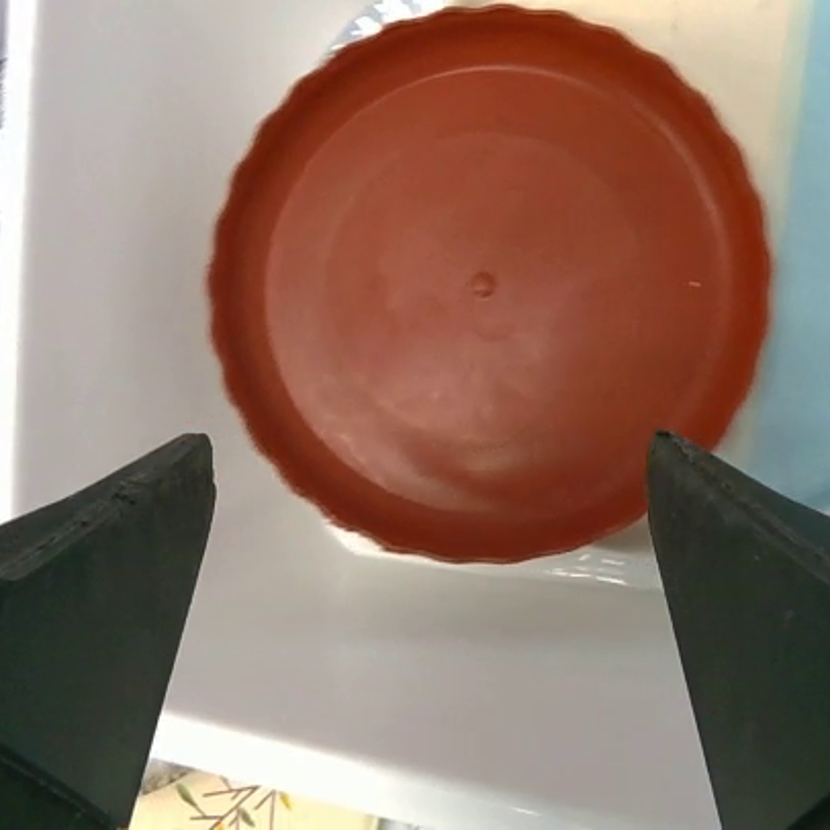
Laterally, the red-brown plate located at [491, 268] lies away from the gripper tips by eighteen millimetres right.
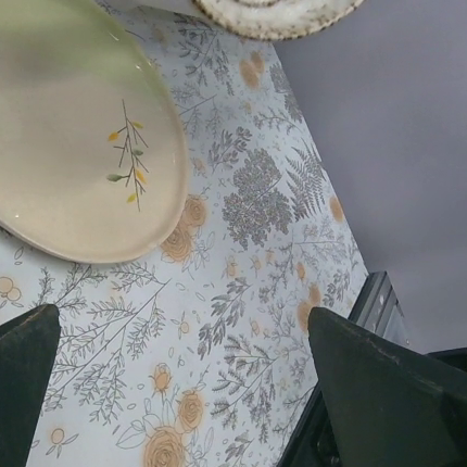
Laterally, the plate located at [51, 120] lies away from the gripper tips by ninety-two millimetres left.
